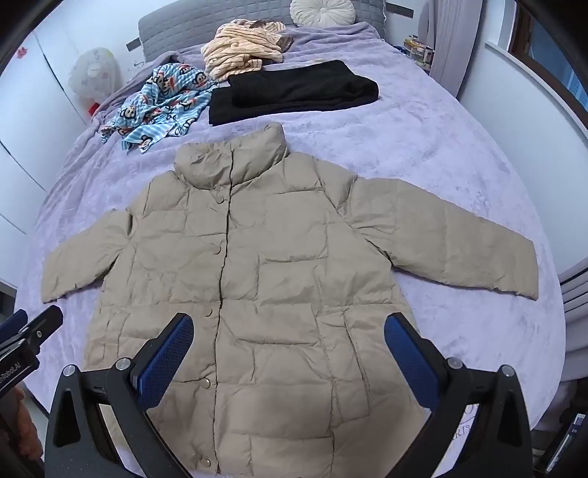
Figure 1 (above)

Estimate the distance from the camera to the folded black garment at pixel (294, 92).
0.527 meters
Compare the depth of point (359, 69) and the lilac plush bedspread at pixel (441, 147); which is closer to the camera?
The lilac plush bedspread at pixel (441, 147)
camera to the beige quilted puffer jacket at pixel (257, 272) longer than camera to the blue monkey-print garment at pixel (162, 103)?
No
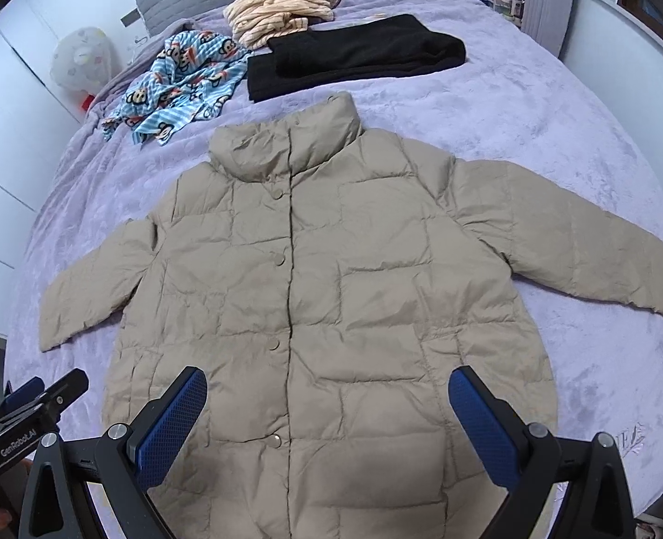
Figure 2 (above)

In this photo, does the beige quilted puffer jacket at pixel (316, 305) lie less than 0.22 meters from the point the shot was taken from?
No
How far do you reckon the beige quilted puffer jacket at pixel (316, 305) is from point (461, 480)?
0.233 meters
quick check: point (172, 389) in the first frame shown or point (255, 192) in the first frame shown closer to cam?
Point (172, 389) in the first frame shown
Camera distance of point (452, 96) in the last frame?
0.424 meters
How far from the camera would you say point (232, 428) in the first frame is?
0.210 meters
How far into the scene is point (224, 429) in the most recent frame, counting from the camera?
0.248 meters
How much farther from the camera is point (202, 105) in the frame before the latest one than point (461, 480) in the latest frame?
0.392 meters
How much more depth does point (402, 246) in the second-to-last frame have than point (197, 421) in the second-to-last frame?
0.079 meters
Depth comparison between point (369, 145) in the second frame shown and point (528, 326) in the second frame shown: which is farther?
Point (369, 145) in the second frame shown
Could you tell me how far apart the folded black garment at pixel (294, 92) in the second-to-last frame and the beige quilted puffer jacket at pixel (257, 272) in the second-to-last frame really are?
0.527 meters
